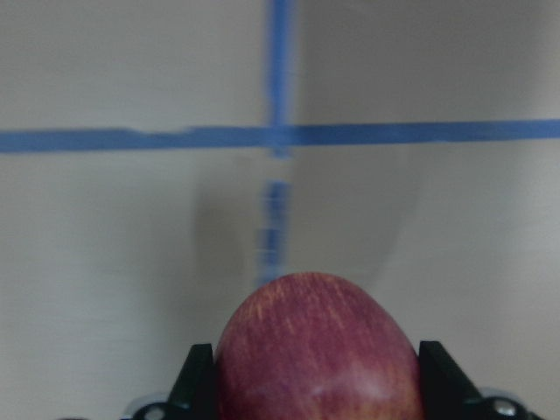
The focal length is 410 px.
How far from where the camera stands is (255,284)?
0.217m

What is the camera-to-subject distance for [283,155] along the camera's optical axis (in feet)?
0.649

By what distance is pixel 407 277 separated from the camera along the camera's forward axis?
22.7cm

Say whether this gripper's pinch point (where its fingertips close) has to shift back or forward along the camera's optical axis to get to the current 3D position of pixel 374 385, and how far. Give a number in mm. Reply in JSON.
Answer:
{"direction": "back", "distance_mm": 44}

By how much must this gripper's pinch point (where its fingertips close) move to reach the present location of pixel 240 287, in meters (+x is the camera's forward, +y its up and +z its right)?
(0.056, 0.017, -0.035)

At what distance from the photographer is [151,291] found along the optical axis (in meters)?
0.210

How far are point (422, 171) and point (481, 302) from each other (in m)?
0.091

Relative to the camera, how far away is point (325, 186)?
0.674 feet

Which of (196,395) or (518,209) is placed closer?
(196,395)

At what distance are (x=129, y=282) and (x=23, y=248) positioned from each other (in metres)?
0.052

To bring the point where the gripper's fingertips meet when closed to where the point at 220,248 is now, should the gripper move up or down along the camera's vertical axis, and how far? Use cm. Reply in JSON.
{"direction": "up", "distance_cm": 3.9}

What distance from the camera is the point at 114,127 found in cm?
18.4

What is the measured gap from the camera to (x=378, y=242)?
21.9 centimetres

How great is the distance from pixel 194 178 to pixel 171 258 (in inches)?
1.71

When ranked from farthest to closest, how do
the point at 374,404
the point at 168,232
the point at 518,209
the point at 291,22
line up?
the point at 518,209 → the point at 168,232 → the point at 291,22 → the point at 374,404

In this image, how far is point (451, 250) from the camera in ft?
0.740

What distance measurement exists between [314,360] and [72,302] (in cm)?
14.6

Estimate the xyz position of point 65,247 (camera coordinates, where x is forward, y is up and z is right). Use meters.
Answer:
(0.197, -0.017, -0.106)

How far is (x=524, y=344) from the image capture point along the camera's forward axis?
0.828 feet

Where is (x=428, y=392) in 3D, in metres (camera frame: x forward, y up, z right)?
(0.136, -0.061, 0.049)

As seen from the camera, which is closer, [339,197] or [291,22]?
[291,22]

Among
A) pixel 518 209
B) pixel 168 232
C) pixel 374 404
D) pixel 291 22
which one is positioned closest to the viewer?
pixel 374 404

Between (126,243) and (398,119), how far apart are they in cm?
14.8

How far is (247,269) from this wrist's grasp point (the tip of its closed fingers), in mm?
67

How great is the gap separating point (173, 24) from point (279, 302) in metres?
0.125

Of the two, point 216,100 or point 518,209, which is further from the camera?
point 518,209

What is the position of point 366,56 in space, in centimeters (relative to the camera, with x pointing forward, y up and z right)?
(18.9, 7.2, 3.9)
